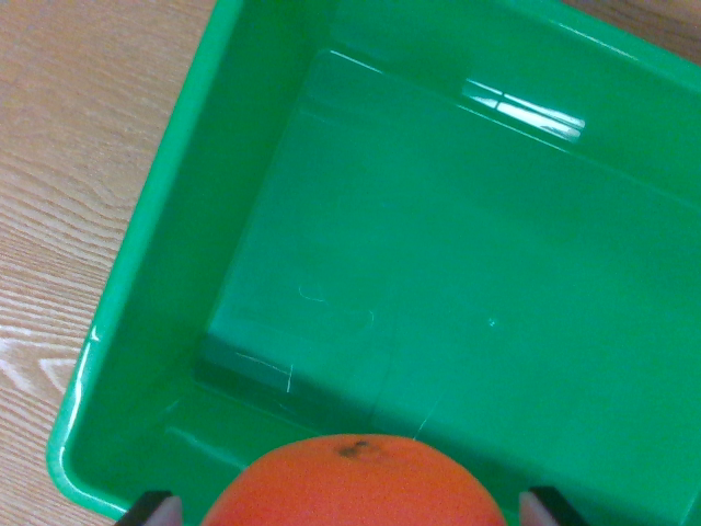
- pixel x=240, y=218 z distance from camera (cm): 41.6
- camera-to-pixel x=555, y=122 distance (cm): 39.9
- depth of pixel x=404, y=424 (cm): 44.4
